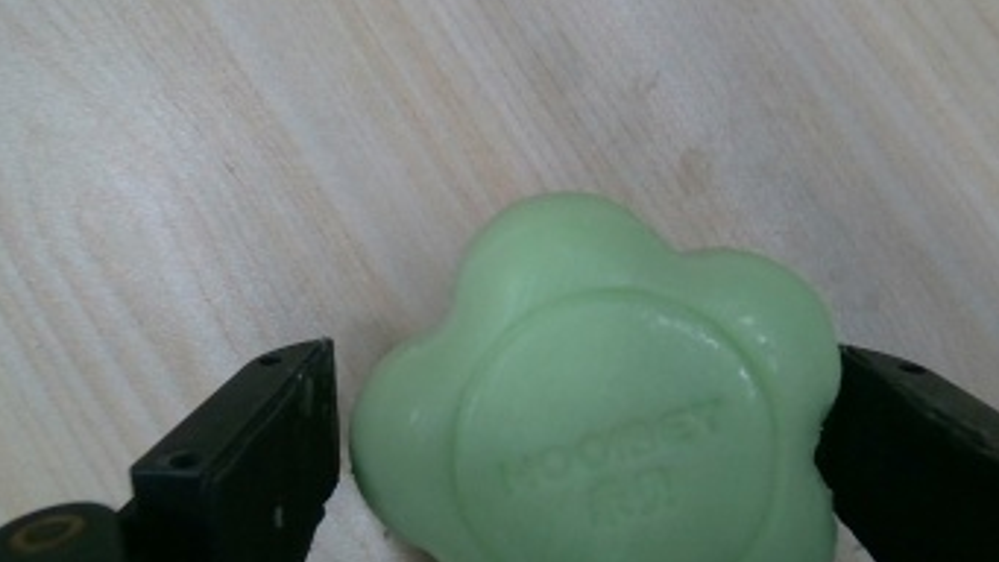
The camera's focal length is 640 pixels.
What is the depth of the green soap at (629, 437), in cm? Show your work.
Real size ≈ 5.8 cm
Endpoints: (352, 428), (815, 444)
Size in the image = √((815 − 352)² + (444 − 428)²) = 463 px
Depth = focal length × real size / size in the image = 640 × 5.8 / 463 = 8.0 cm
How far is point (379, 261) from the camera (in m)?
0.111
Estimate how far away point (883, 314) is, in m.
0.112
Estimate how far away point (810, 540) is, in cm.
7.8
